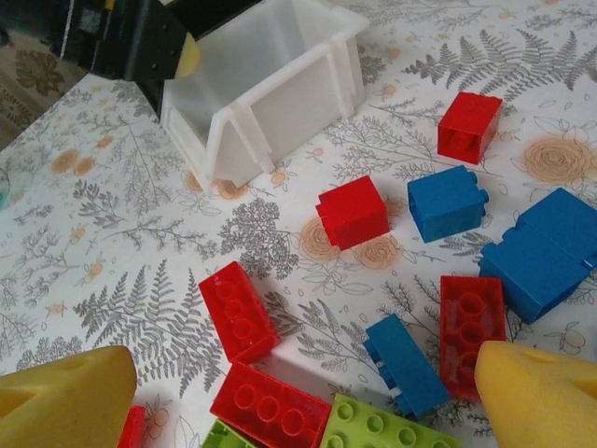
To drag a cursor across this photo from the blue brick at column 406, row 364 to the red brick at column 238, row 308, which way would you move the mouse, left or right?
=> left
For a viewer looking at a mirror reflection of this photo, which item sits on the right-hand side, the red brick at column 238, row 308 or the blue brick at column 406, row 364?
=> the red brick
